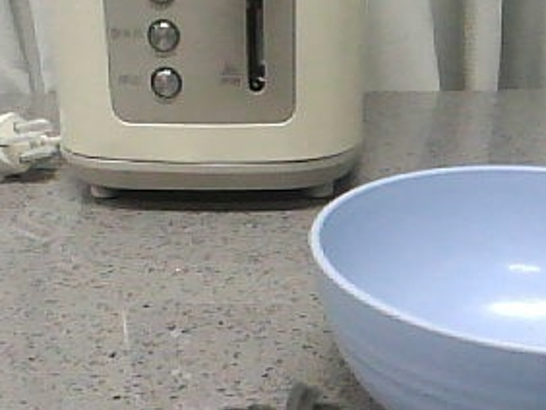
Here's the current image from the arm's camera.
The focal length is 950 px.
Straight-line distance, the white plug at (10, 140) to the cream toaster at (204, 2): 14 centimeters.
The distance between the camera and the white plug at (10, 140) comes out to 49 centimeters.
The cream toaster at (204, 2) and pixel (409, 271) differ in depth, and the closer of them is pixel (409, 271).
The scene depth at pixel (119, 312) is 35 centimeters.
